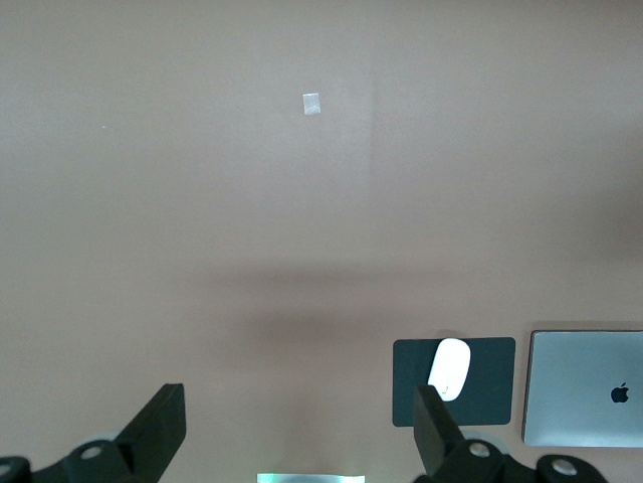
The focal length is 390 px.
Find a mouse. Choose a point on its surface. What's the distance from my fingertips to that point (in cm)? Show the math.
Where the fingertips would meet: at (300, 393), depth ≈ 16.4 cm
Mouse: at (449, 367), depth ≈ 65.0 cm
Forward = object depth - fingertip depth = 65.0 - 16.4 = 48.6 cm
Right of the fingertips ≈ 21.9 cm
Down from the fingertips ≈ 14.2 cm
Distance = √(forward² + right² + down²) = √(48.6² + 21.9² + 14.2²) = 55.2 cm
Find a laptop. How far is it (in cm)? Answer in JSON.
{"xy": [589, 387], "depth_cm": 66.8}
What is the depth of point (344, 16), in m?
0.567
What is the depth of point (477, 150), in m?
0.602
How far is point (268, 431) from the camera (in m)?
0.694
